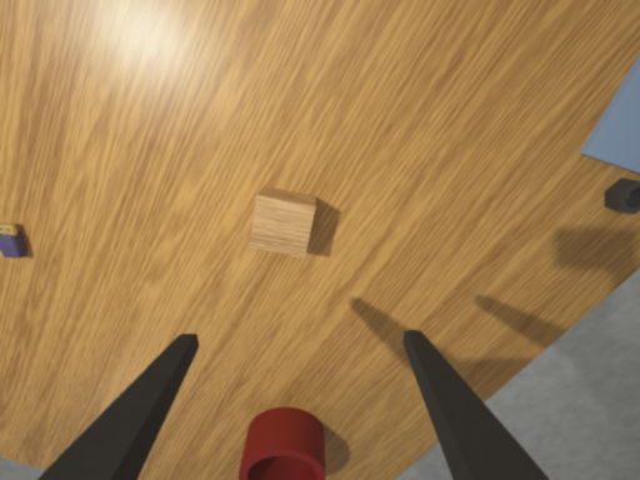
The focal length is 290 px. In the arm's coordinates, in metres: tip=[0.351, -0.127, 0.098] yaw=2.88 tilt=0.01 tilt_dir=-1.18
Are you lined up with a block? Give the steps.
Block: at (283, 221)
Spot straight below the gripper: (308, 232)
Error right in the image: about -0.017 m
Error up in the image: about 0.021 m
Image right, in the arm's axes = (cos(yaw), sin(yaw)) = (cos(2.88), sin(2.88)) = (-0.966, 0.259)
Image up, in the arm's axes = (-sin(yaw), cos(yaw)) = (-0.259, -0.966)
Move = error right * image right + error up * image up = -0.017 * (-0.966, 0.259) + 0.021 * (-0.259, -0.966) = (0.011, -0.025) m
Target = tip + move = (0.351, -0.127) + (0.011, -0.025) = (0.362, -0.152) m
Length of the move = sqrt(0.011^2 + (-0.025)^2) = 0.027 m
Lined up (within 0.02 m)? 0.027 >= 0.02, so no
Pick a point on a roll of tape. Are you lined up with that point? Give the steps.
Roll of tape: at (284, 440)
Spot straight below the gripper: (308, 232)
Error right in the image: about -0.029 m
Error up in the image: about -0.220 m
Image right, in the arm's axes = (cos(yaw), sin(yaw)) = (cos(2.88), sin(2.88)) = (-0.966, 0.259)
Image up, in the arm's axes = (-sin(yaw), cos(yaw)) = (-0.259, -0.966)
Move = error right * image right + error up * image up = -0.029 * (-0.966, 0.259) + (-0.220) * (-0.259, -0.966) = (0.085, 0.205) m
Target = tip + move = (0.351, -0.127) + (0.085, 0.205) = (0.436, 0.078) m
Length of the move = sqrt(0.085^2 + 0.205^2) = 0.222 m
Lined up (within 0.02 m)? 0.222 >= 0.02, so no
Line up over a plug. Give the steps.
Plug: at (11, 241)
Spot straight below the gripper: (308, 232)
Error right in the image: about -0.250 m
Error up in the image: about -0.002 m
Image right, in the arm's axes = (cos(yaw), sin(yaw)) = (cos(2.88), sin(2.88)) = (-0.966, 0.259)
Image up, in the arm's axes = (-sin(yaw), cos(yaw)) = (-0.259, -0.966)
Move = error right * image right + error up * image up = -0.250 * (-0.966, 0.259) + (-0.002) * (-0.259, -0.966) = (0.242, -0.063) m
Target = tip + move = (0.351, -0.127) + (0.242, -0.063) = (0.593, -0.190) m
Length of the move = sqrt(0.242^2 + (-0.063)^2) = 0.250 m
Lined up before moving (within 0.02 m)? 0.250 >= 0.02, so no
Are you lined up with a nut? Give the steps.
Nut: at (620, 193)
Spot straight below the gripper: (308, 232)
Error right in the image: about 0.253 m
Error up in the image: about 0.036 m
Image right, in the arm's axes = (cos(yaw), sin(yaw)) = (cos(2.88), sin(2.88)) = (-0.966, 0.259)
Image up, in the arm's axes = (-sin(yaw), cos(yaw)) = (-0.259, -0.966)
Move = error right * image right + error up * image up = 0.253 * (-0.966, 0.259) + 0.036 * (-0.259, -0.966) = (-0.254, 0.031) m
Target = tip + move = (0.351, -0.127) + (-0.254, 0.031) = (0.097, -0.096) m
Length of the move = sqrt((-0.254)^2 + 0.031^2) = 0.256 m
Lined up (within 0.02 m)? 0.256 >= 0.02, so no
